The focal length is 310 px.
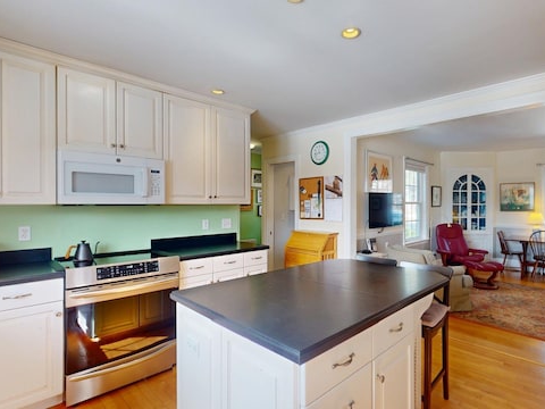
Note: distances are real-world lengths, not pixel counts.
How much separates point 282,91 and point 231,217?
62.2 inches

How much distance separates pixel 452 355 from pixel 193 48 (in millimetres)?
3315

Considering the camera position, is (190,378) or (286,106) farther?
(286,106)

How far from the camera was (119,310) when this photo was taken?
7.92 feet

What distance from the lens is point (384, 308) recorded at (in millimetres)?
1347

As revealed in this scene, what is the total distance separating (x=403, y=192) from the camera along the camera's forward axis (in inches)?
205

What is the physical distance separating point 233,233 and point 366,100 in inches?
83.5

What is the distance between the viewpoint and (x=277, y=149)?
4890mm

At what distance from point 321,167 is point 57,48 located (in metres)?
2.92

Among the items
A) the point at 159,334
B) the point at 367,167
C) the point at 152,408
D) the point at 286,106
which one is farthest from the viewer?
the point at 367,167

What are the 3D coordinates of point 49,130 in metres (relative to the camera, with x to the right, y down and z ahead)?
(-1.60, -0.54, 2.44)

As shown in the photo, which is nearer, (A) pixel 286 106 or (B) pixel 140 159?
(B) pixel 140 159

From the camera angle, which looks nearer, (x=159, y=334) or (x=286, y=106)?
(x=159, y=334)

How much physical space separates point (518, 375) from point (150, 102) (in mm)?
3842

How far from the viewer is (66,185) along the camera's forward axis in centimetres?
247

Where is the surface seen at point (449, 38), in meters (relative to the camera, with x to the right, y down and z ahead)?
(1.14, -1.08, 1.88)

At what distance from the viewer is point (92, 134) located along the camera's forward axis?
2594 millimetres

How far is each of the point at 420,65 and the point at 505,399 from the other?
251 centimetres

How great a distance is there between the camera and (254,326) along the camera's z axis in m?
1.20

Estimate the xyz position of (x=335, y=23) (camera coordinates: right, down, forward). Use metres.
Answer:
(0.38, -1.08, 1.81)

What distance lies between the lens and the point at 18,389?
6.92 feet

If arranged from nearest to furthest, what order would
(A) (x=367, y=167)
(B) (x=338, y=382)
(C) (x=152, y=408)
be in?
(B) (x=338, y=382), (C) (x=152, y=408), (A) (x=367, y=167)

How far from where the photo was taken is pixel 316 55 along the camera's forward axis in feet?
7.25
